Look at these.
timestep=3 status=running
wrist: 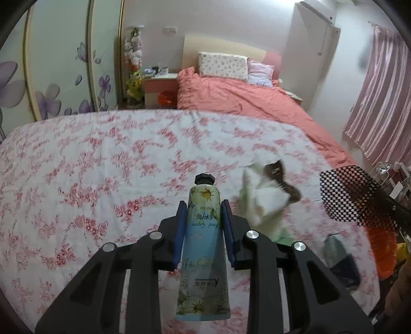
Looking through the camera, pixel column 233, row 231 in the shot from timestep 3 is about 85 mm away.
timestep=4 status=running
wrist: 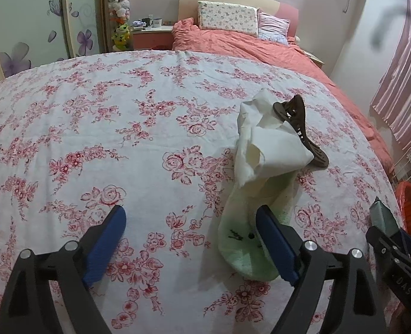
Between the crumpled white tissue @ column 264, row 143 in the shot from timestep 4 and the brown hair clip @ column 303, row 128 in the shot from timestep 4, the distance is 53 mm.
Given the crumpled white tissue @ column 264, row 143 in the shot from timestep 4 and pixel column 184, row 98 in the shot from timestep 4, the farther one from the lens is pixel column 184, row 98 in the shot from timestep 4.
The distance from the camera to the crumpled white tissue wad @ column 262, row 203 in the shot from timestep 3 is 153 mm.
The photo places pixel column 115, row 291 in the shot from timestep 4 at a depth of 82 mm.
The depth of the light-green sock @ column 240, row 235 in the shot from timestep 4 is 112 mm.
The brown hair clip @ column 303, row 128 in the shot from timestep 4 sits 130 mm from the camera.
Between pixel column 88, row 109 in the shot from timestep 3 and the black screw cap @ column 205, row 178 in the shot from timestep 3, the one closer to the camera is the black screw cap @ column 205, row 178 in the shot from timestep 3.
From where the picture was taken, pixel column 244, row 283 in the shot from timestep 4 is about 99 mm away.
